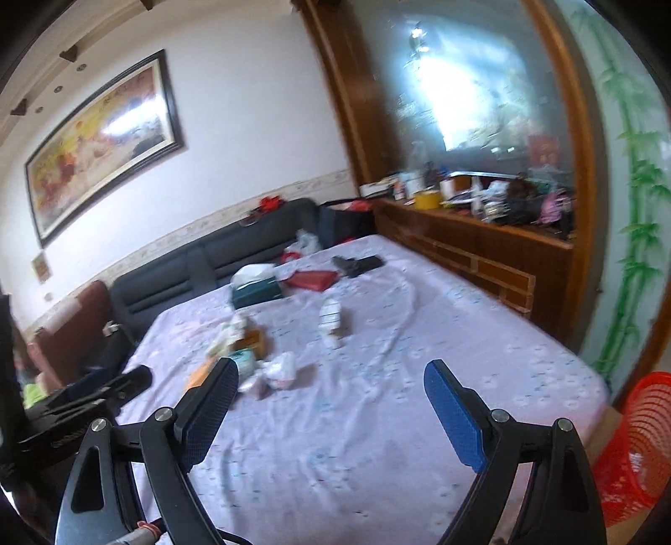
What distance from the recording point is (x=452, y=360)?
0.34 metres

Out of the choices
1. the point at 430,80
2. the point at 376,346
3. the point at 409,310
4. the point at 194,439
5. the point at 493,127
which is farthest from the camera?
the point at 430,80

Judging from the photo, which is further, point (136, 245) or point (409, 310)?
point (136, 245)

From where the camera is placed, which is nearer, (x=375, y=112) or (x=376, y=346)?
(x=376, y=346)

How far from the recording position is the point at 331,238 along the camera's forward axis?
4.831ft

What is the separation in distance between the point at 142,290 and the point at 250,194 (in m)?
1.08

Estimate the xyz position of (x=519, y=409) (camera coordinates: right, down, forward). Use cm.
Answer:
(23.3, 14.8, 22.8)

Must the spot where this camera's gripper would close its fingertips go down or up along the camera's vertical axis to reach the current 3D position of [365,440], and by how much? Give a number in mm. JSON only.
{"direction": "down", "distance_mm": 146}

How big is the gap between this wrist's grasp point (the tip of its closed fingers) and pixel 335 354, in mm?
313

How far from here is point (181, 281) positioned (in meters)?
1.58

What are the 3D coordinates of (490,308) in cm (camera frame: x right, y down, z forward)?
(29.2, 3.4, 40.9)

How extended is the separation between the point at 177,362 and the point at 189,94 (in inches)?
75.37

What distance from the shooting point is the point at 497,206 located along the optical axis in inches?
20.12

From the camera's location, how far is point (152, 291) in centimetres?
155.1

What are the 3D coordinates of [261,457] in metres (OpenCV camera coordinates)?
(-0.091, 0.219, 0.278)

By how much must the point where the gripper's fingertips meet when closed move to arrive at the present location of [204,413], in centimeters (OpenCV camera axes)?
(-4.7, 0.8, -5.2)

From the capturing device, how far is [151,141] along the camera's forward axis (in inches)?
52.42

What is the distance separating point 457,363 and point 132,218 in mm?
2220

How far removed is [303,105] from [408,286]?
1702 mm

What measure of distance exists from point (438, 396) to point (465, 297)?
0.42 metres

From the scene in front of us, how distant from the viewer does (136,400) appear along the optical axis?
1.371ft

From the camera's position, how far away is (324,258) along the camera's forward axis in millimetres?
857

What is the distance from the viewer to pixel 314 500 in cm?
21.3

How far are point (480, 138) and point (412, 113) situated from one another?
16.36 inches

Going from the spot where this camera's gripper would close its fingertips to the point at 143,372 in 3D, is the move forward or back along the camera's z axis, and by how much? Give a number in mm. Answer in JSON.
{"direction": "forward", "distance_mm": 25}

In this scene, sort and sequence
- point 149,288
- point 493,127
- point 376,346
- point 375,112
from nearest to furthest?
point 376,346 → point 493,127 → point 375,112 → point 149,288
